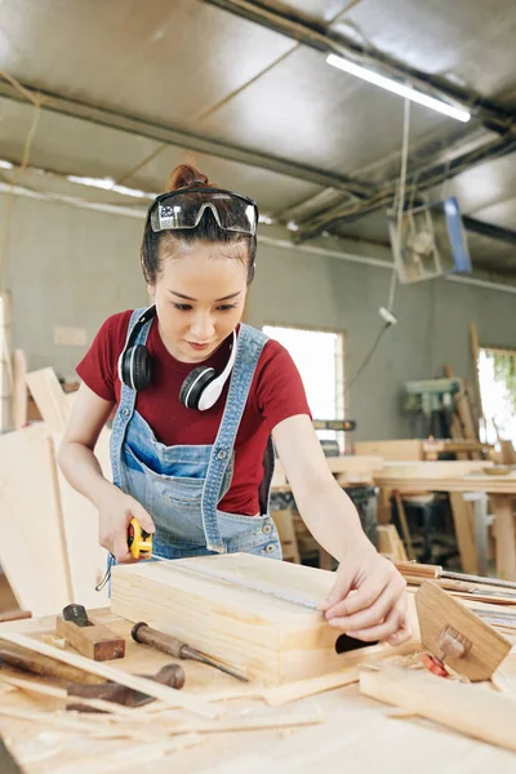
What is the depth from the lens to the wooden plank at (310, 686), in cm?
85.7
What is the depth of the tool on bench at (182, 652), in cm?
99.8
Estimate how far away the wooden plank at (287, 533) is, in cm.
452.3
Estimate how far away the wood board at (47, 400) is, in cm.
361.1
